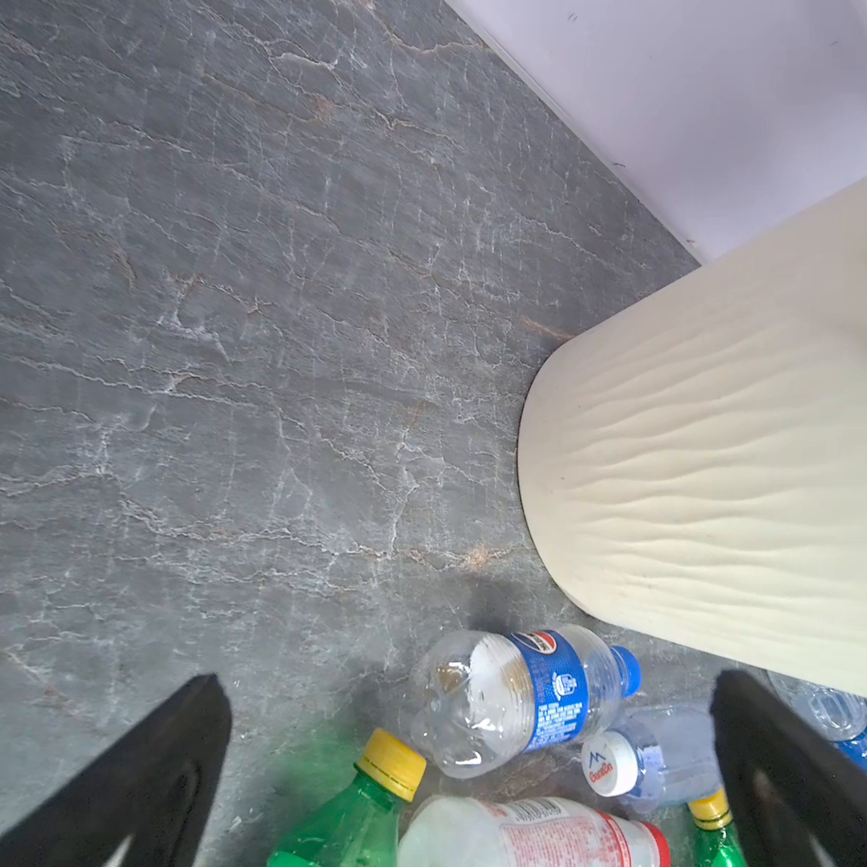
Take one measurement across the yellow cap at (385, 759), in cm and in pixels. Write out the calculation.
Physical span: about 3.0 cm
Opposite edges: (365, 747), (419, 781)
Span in pixels = sqrt((419 - 365)^2 + (781 - 747)^2) = 64 px
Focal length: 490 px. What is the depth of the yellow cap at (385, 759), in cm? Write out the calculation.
Distance = focal length * physical span / span in pixels = 490 * 3.0 / 64 = 23.0 cm
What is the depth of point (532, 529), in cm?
33.7
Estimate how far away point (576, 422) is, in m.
0.30
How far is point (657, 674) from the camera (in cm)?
39.2
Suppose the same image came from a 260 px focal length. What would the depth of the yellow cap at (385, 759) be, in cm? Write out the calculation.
Distance = focal length * physical span / span in pixels = 260 * 3.0 / 64 = 12.2 cm
